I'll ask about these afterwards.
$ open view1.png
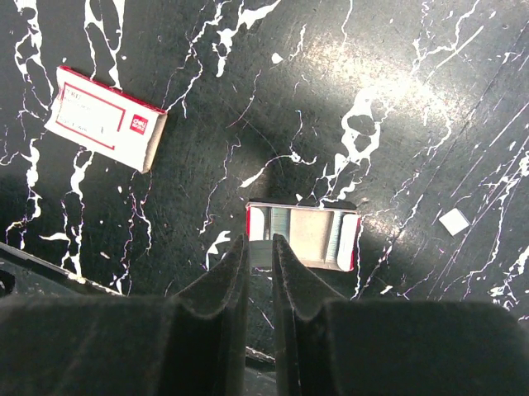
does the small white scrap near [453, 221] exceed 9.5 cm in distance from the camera yes
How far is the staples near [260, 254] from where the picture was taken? 15.9 cm
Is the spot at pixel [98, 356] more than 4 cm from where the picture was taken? no
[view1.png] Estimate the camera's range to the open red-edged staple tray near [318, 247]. 21.2 cm
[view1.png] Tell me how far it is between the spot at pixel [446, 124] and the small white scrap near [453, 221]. 6.0 cm
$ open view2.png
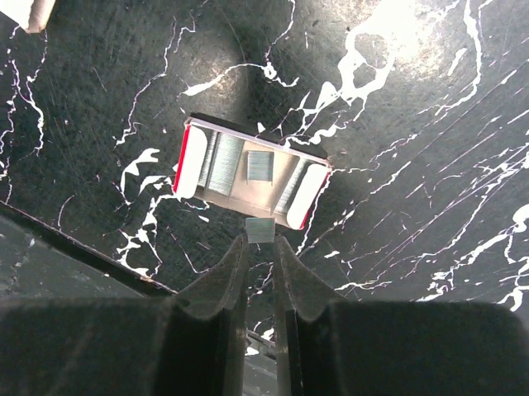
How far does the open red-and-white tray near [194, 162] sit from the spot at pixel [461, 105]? 12.4 cm
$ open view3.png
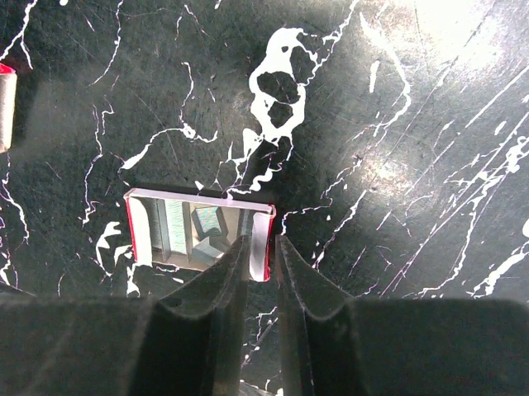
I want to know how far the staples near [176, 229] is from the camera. 15.8 cm
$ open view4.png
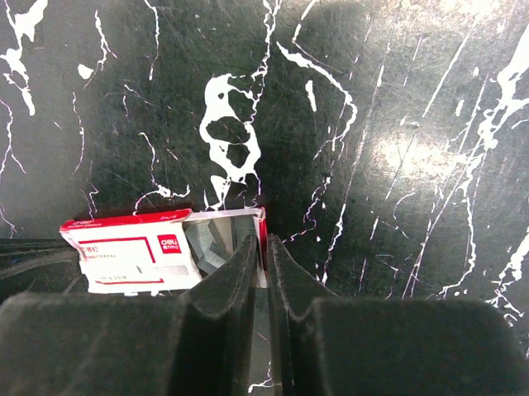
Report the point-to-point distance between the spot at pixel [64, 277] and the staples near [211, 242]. 7.4 cm
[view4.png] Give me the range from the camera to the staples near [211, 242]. 14.9 cm
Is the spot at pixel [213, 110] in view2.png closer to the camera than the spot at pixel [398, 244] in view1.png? yes
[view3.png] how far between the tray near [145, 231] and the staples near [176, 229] 1.5 cm
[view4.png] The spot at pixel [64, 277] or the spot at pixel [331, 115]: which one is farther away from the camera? the spot at pixel [64, 277]
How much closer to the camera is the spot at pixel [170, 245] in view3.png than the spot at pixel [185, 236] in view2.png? 2.6 cm
